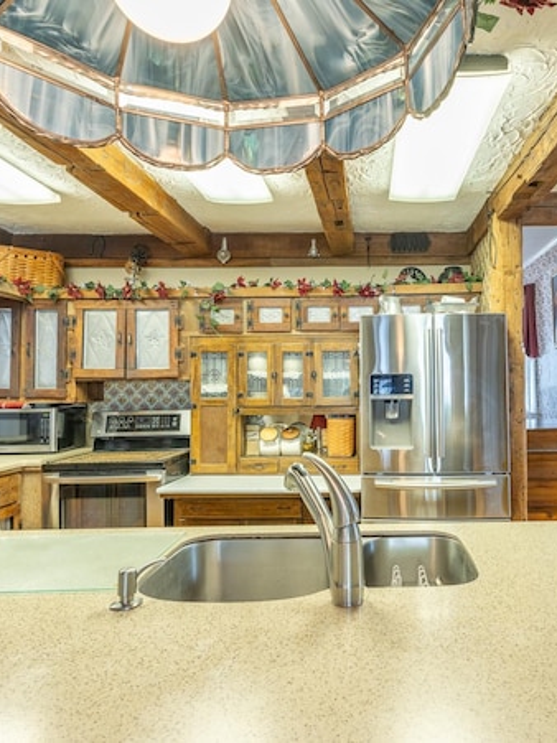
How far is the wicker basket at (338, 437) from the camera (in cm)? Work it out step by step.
Edges: (340, 416), (340, 458)
Physical span: about 27.6 cm
Span in pixels = 458 - 416 = 42 px
Focal length: about 520 px
Distance from the camera = focal length * physical span / span in pixels = 520 * 27.6 / 42 = 341.7 cm
